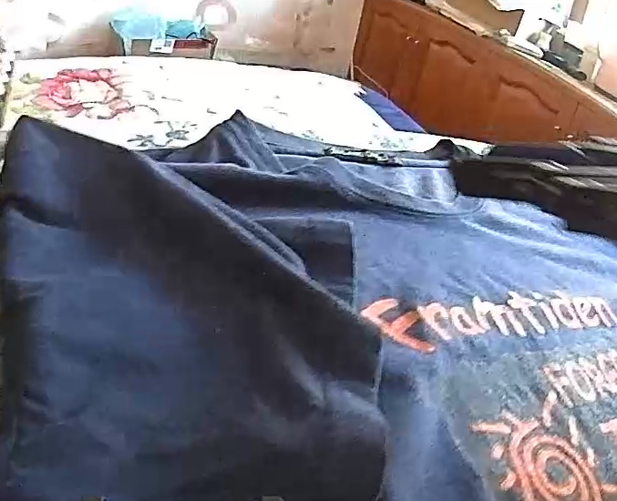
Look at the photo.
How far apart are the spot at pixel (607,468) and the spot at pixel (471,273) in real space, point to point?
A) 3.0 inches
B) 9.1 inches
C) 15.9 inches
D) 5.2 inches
D
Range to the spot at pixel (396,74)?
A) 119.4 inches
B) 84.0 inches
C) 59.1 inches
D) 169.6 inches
B
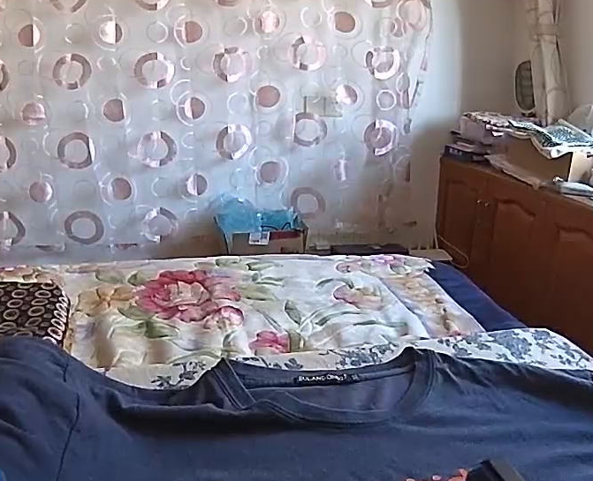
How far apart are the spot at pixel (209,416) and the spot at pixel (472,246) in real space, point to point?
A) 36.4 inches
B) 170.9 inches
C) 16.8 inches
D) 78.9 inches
D
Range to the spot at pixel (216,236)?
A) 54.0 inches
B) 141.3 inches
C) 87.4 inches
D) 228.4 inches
C
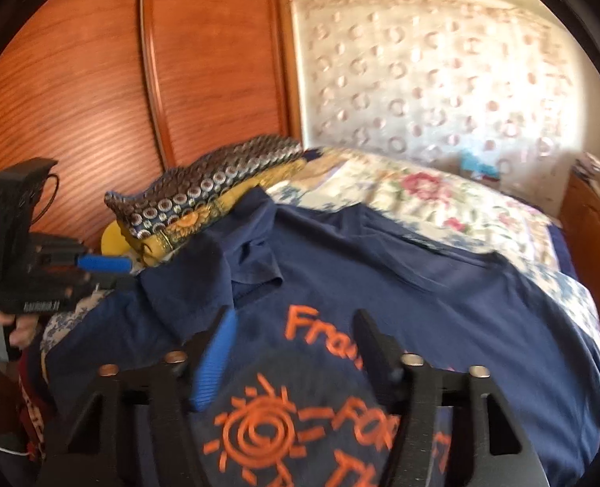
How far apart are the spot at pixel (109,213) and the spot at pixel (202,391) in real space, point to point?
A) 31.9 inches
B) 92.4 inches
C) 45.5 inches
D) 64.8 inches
A
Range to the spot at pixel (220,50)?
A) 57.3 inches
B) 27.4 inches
B
